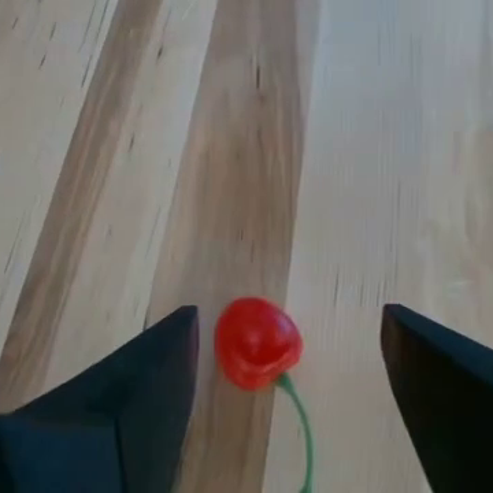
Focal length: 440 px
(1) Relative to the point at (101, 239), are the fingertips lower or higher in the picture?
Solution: Lower
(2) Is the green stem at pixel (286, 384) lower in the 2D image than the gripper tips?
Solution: Yes
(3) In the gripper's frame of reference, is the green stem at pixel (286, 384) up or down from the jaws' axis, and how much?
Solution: 2.9 centimetres down
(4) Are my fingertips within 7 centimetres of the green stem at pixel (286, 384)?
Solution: Yes
